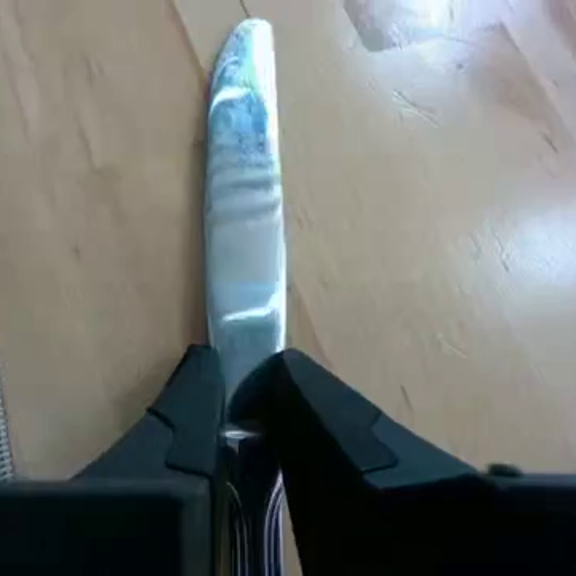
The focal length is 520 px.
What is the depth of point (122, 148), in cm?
10.4
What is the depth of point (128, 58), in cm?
11.0
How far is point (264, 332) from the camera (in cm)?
9.5
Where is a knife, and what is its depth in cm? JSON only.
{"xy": [242, 208], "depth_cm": 10.0}
